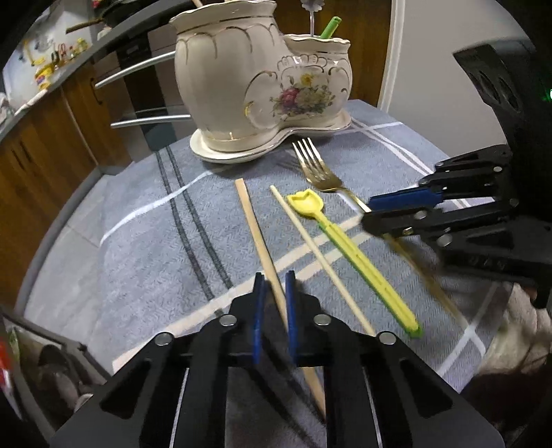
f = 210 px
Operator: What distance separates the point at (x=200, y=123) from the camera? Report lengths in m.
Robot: Roughly 0.163 m.
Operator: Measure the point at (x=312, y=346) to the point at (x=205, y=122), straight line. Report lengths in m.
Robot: Roughly 0.176 m.
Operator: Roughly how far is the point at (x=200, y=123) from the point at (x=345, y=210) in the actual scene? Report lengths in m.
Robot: Roughly 0.145 m.
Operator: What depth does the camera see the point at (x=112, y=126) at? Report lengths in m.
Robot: Roughly 0.628 m.
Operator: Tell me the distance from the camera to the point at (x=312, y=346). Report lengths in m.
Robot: Roughly 0.067 m.
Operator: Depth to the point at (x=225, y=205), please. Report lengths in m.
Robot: Roughly 0.171 m.
